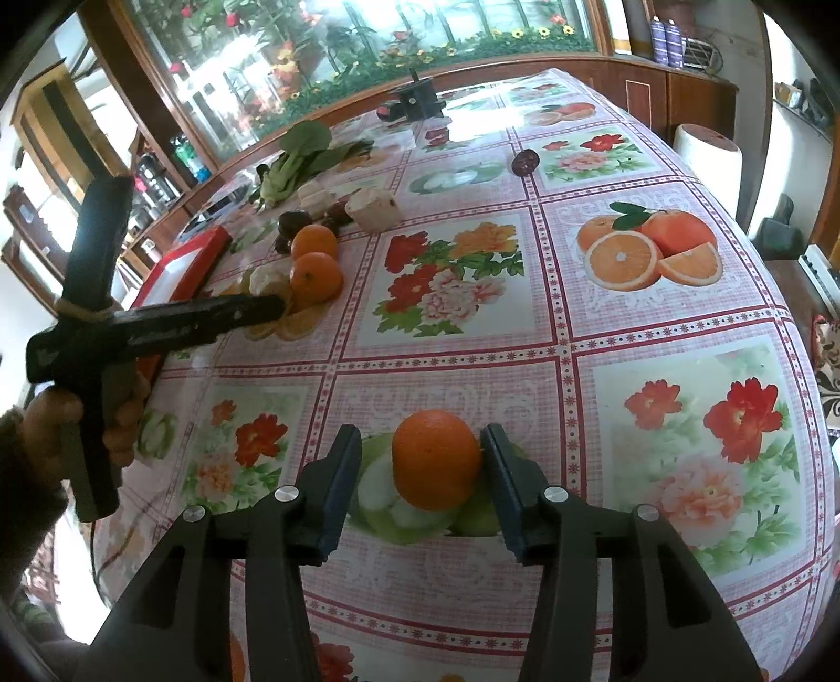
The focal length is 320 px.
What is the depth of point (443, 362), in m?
0.154
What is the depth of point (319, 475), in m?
0.085
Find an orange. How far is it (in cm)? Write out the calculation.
Pixel: (436, 453)
Edges: (392, 460), (481, 460)
Span in pixels = 481 - 392 = 89 px
Physical span ~ 3.0 cm
Depth = focal length * physical span / span in pixels = 320 * 3.0 / 89 = 10.8 cm
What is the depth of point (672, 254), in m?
0.128
